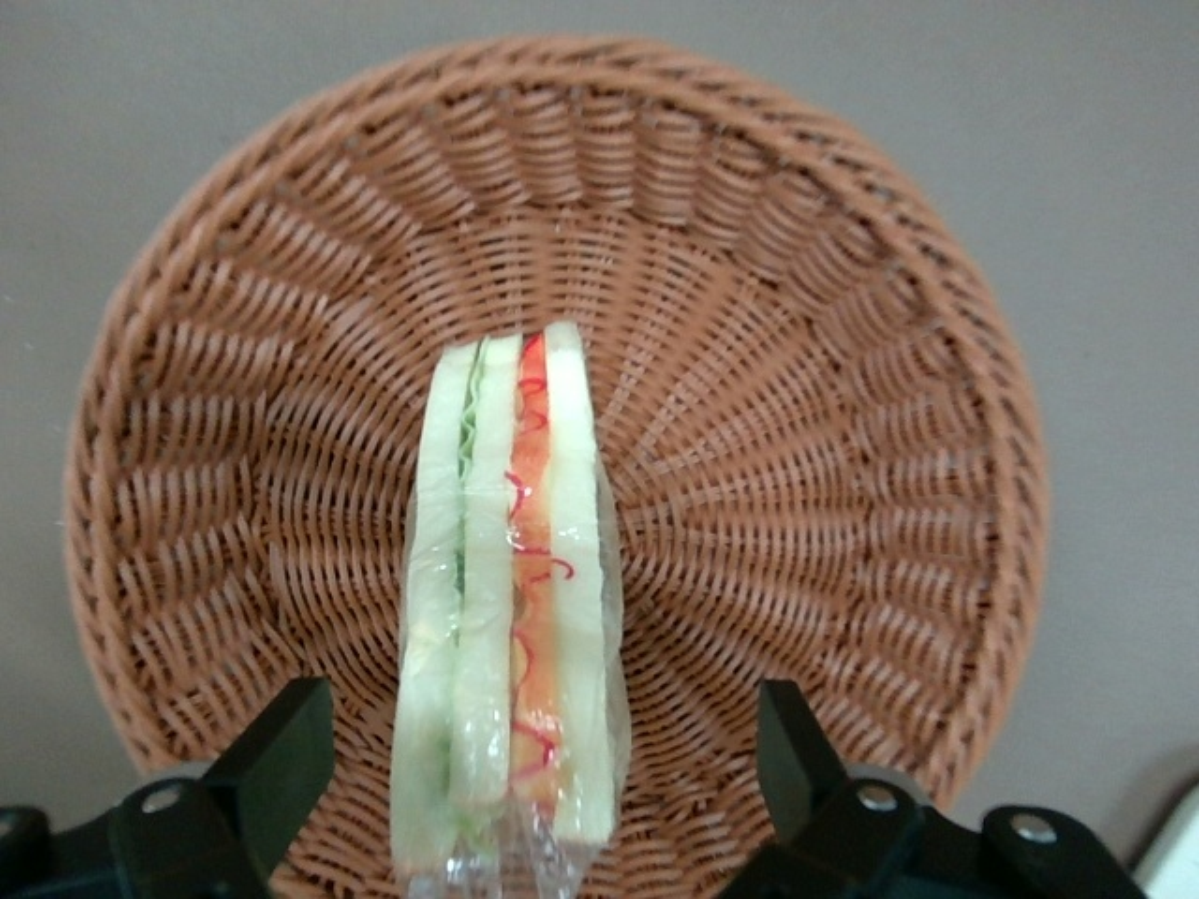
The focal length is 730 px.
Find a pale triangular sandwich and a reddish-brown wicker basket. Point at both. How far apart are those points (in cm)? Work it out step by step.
Pale triangular sandwich: pixel (512, 618), depth ≈ 16.7 cm
Reddish-brown wicker basket: pixel (827, 452), depth ≈ 25.4 cm
Gap across the image ≈ 10.6 cm
Depth gap = 25.4 - 16.7 = 8.7 cm
Total distance = sqrt(gap across the image^2 + depth gap^2) = sqrt(10.6^2 + 8.7^2) = 13.7 cm
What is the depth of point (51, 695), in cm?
27.5
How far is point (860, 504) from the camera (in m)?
0.26
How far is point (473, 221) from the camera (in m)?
0.25
